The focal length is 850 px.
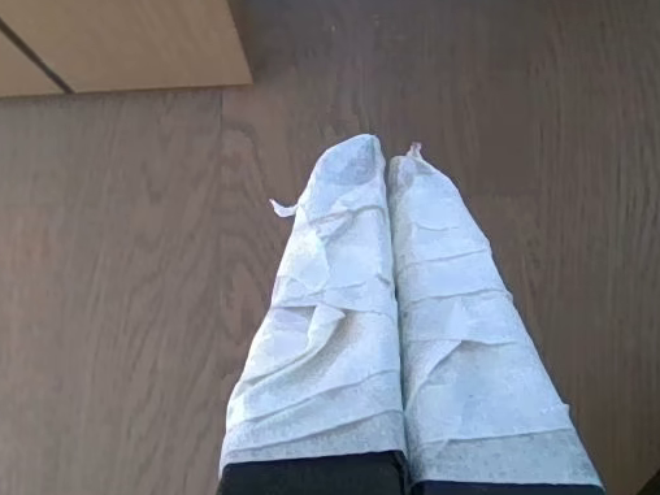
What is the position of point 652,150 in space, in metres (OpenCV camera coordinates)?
(0.284, -0.087, 0.753)

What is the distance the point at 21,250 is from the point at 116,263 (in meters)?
0.084

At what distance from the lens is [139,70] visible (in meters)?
0.687

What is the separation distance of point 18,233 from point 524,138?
452mm

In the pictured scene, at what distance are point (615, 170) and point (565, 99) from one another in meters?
0.077

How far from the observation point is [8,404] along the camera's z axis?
71.1 cm

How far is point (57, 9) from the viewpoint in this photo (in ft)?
1.813

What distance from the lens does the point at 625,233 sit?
0.743 m

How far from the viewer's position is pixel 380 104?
2.485 feet

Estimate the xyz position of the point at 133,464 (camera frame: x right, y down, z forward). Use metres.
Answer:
(-0.164, 0.179, 0.705)

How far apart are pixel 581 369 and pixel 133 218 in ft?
1.327

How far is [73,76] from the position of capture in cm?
69.2

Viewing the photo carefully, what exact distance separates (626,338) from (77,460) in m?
0.473

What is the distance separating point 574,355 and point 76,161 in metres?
0.463

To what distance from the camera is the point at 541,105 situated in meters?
0.758

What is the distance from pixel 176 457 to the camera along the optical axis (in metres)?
0.707

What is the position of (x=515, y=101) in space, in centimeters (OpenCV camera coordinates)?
(16.5, -13.1, 75.8)

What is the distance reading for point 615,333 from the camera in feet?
2.399
